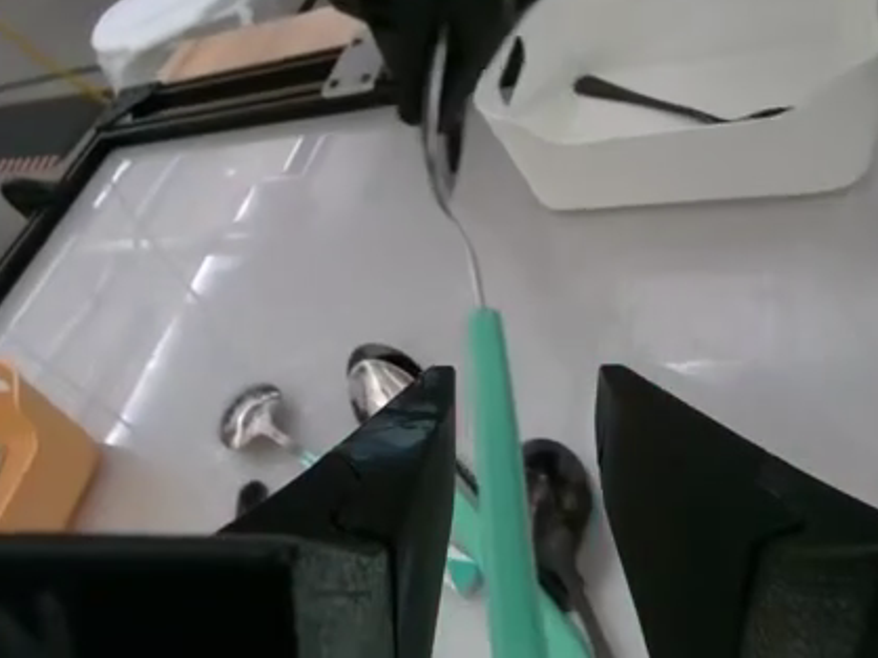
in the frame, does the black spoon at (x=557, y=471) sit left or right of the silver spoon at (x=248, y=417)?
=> right
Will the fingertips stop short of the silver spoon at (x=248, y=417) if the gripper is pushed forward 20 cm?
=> yes
